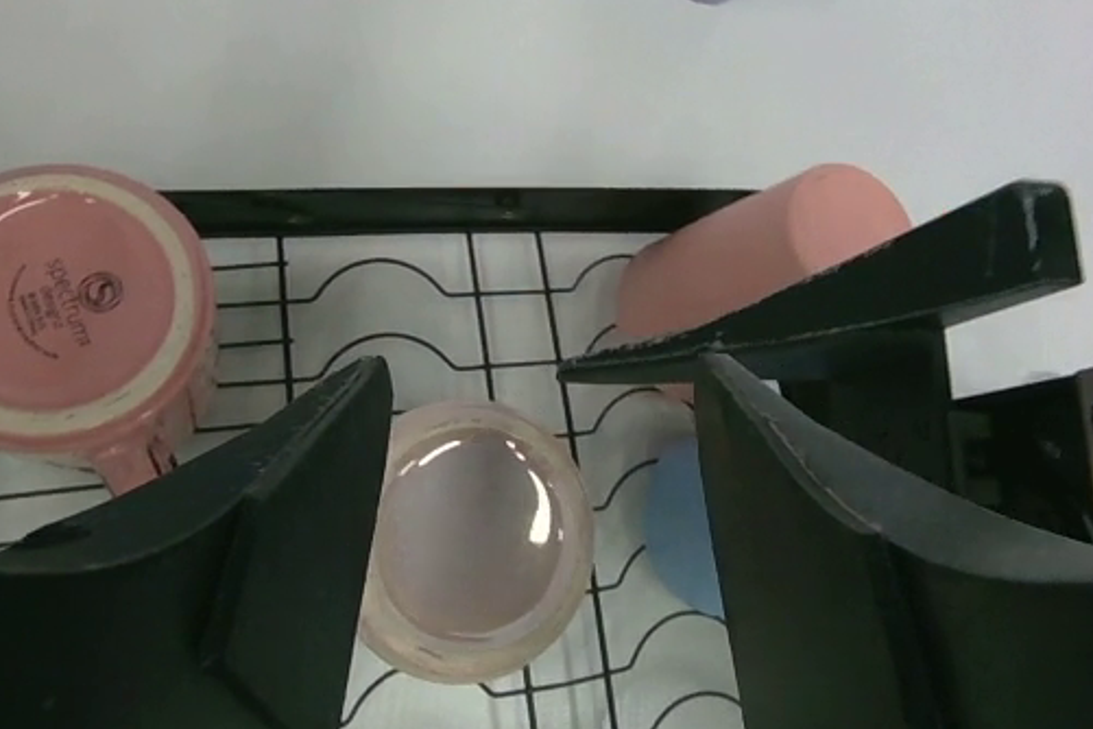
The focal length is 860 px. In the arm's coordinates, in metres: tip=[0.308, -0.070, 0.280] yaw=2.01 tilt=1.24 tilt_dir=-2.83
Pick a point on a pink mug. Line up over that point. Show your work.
Pink mug: pixel (51, 311)
Going straight down, the gripper lands at: (404, 463)
Gap right in the image ≈ -0.104 m
Gap up in the image ≈ 0.039 m
Image right, in the arm's axes = (cos(yaw), sin(yaw)) = (cos(2.01), sin(2.01)) = (-0.425, 0.905)
Image up, in the arm's axes = (-sin(yaw), cos(yaw)) = (-0.905, -0.425)
Move = gap right * image right + gap up * image up = -0.104 * (-0.425, 0.905) + 0.039 * (-0.905, -0.425) = (0.009, -0.111) m
Goal = tip + move = (0.308, -0.070) + (0.009, -0.111) = (0.317, -0.181) m
Length of the move = sqrt(0.009^2 + (-0.111)^2) = 0.111 m
Lined up already (within 0.02 m)? 0.111 >= 0.02, so no
